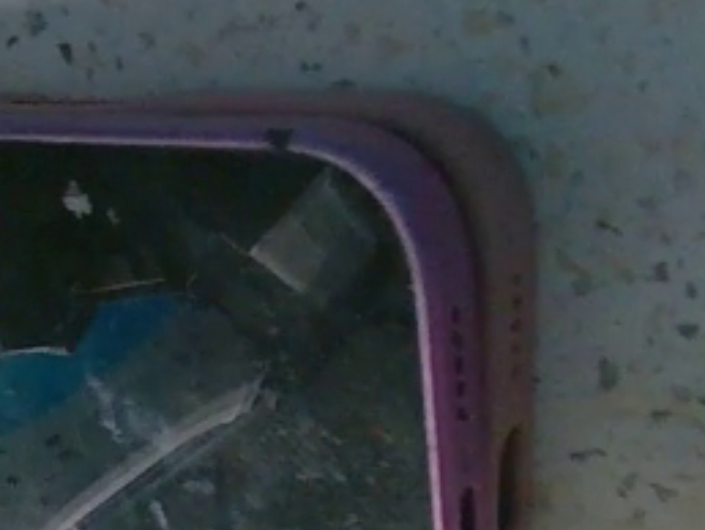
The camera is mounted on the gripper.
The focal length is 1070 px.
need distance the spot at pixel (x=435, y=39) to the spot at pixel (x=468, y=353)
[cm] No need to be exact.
About 3 cm, straight-line.

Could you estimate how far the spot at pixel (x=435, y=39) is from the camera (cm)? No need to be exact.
Around 11 cm.

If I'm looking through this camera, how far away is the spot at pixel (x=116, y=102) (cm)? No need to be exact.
About 13 cm from the camera.

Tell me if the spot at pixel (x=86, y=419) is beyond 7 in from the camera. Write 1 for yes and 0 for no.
0

